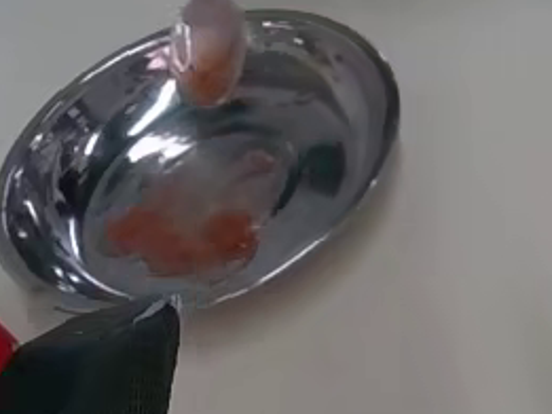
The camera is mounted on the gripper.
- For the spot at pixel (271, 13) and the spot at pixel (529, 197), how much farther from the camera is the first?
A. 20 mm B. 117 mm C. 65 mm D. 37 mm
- C
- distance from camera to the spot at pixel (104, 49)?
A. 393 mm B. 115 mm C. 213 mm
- A
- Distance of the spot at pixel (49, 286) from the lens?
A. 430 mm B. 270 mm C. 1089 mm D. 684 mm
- B
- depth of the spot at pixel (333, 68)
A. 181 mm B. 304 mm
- B
